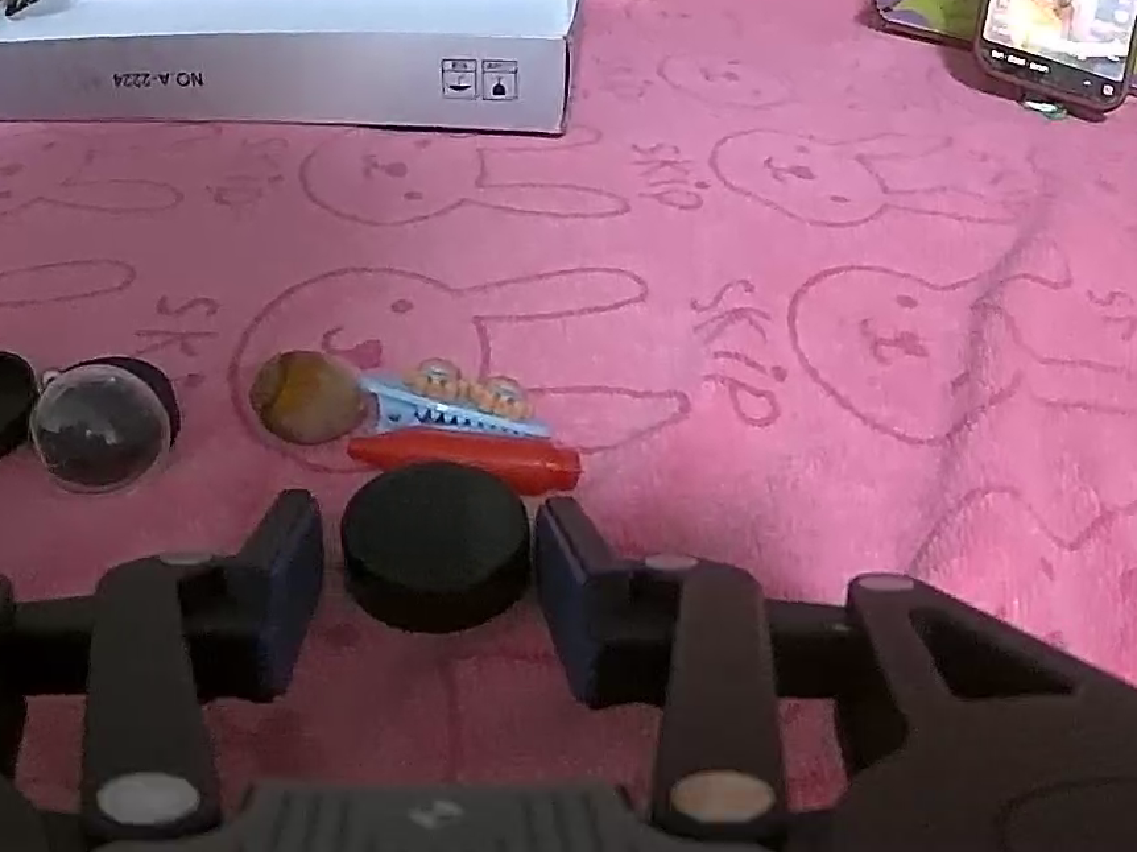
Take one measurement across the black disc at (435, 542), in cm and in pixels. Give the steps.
Real size ≈ 2.8 cm
Opposite edges: (434, 463), (438, 633)
Size in the image = √((438 − 434)² + (633 − 463)²) = 170 px
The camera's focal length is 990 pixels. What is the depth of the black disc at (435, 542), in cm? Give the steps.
Depth = focal length × real size ÷ size in the image = 990 × 2.8 ÷ 170 = 16.3 cm
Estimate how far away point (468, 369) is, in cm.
22.6
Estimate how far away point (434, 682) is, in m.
0.149
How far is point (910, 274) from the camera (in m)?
0.259
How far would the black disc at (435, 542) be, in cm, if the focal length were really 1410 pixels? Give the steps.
Depth = focal length × real size ÷ size in the image = 1410 × 2.8 ÷ 170 = 23.2 cm
